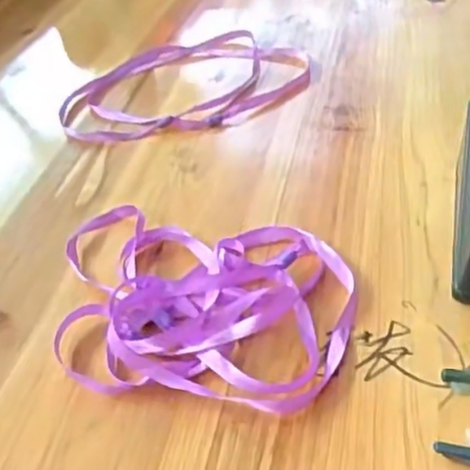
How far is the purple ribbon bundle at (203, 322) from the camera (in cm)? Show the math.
Endpoints: (67, 260), (355, 297)
Physical size ≈ 18.7 cm
Size in the image = √((355 - 67)² + (297 - 260)²) = 290 px
Focal length ≈ 630 px
Distance = focal length × physical size / size in the image = 630 × 18.7 / 290 = 40.6 cm
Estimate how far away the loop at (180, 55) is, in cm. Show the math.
Endpoints: (59, 115), (309, 61)
Physical size ≈ 25.9 cm
Size in the image = √((309 - 59)² + (115 - 61)²) = 256 px
Distance = focal length × physical size / size in the image = 630 × 25.9 / 256 = 63.7 cm
